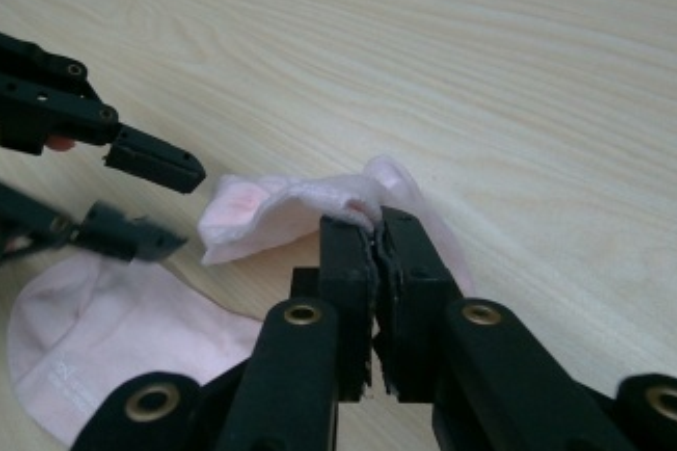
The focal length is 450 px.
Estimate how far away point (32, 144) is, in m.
0.190
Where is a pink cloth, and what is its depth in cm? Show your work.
Position in the image: (111, 323)
Edges: (11, 377), (199, 293)
Size in pixels = √((199 − 11)² + (377 − 293)²) = 206 px
Physical size ≈ 9.0 cm
Depth = focal length × physical size ÷ size in pixels = 450 × 9.0 ÷ 206 = 19.7 cm
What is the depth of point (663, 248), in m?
0.179
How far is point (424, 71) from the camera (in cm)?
25.6
